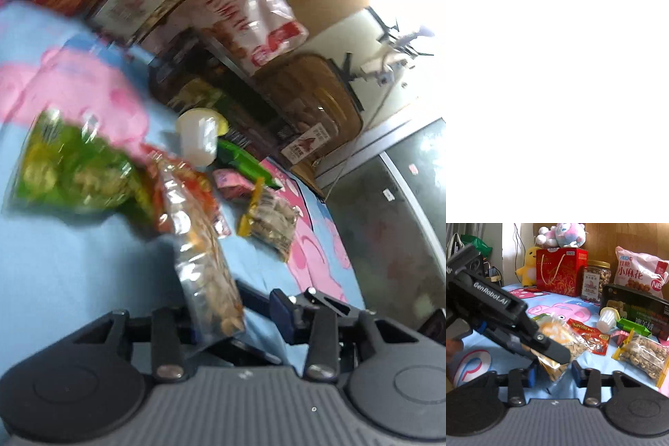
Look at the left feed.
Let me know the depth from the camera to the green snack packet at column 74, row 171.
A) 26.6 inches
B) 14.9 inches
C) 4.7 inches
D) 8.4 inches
C
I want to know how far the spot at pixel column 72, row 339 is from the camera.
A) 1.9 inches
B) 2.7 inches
B
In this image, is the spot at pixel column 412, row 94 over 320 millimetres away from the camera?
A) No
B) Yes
B
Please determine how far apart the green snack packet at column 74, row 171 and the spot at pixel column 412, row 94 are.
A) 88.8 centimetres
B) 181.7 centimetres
A
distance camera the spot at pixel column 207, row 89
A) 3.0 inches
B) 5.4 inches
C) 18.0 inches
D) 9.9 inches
D
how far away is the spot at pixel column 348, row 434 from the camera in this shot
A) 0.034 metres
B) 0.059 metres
A
